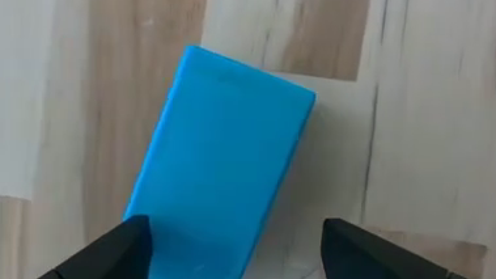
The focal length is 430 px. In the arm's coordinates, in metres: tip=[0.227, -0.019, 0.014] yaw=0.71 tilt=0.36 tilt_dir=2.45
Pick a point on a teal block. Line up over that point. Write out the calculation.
Teal block: pixel (220, 178)
Where the gripper would land: (235, 243)
Offset right in the image ≈ -0.003 m
Offset up in the image ≈ 0.017 m
Image right, in the arm's axes = (cos(yaw), sin(yaw)) = (cos(0.71), sin(0.71)) = (0.758, 0.652)
Image up, in the arm's axes = (-sin(yaw), cos(yaw)) = (-0.652, 0.758)
Move = offset right × image right + offset up × image up = -0.003 × (0.758, 0.652) + 0.017 × (-0.652, 0.758) = (-0.013, 0.011) m
Target = tip + move = (0.227, -0.019) + (-0.013, 0.011) = (0.214, -0.008) m
Length of the move = √((-0.013)² + 0.011²) = 0.017 m
Already lined up (within 0.02 m)? 0.017 < 0.02, so yes
